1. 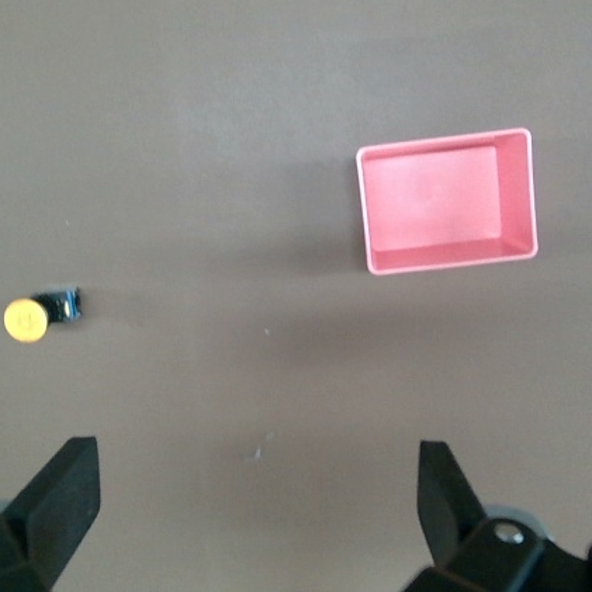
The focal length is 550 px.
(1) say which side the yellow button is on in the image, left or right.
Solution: left
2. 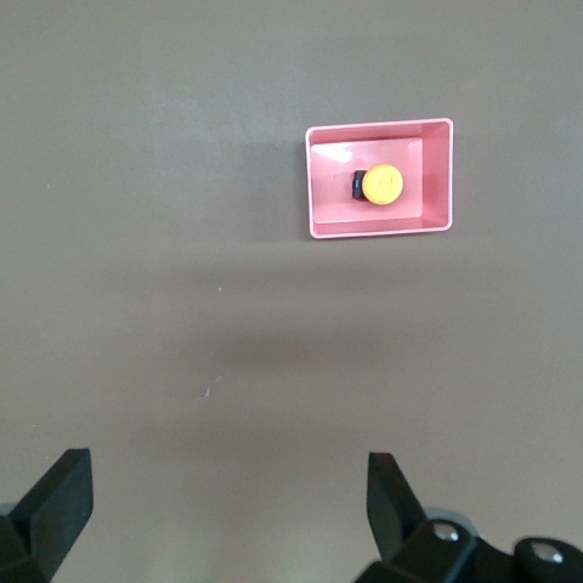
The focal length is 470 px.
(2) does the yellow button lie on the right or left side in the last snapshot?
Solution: right
